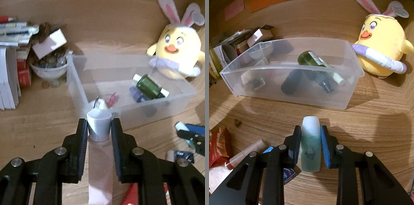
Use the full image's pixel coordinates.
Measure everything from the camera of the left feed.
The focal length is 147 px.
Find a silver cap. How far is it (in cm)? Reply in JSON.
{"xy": [99, 128], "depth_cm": 11.9}
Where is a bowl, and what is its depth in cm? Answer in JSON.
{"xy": [49, 71], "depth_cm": 30.2}
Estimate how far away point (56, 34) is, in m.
0.293
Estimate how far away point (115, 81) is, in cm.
39.0
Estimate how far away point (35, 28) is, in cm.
23.8
